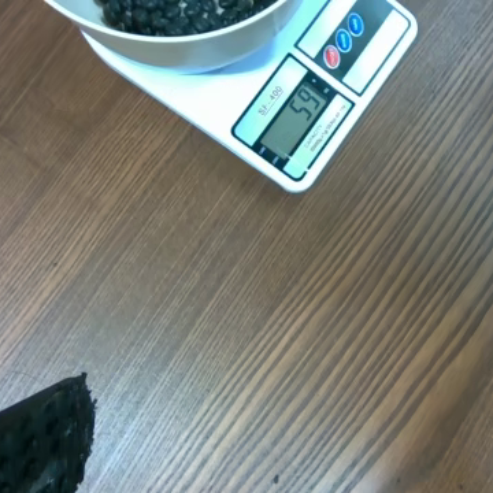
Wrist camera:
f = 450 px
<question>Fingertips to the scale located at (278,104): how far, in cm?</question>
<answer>22.9</answer>
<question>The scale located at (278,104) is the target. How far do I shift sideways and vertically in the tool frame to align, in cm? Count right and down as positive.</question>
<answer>(-2.0, -2.9)</answer>
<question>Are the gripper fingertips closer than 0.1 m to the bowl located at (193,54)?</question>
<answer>No.</answer>
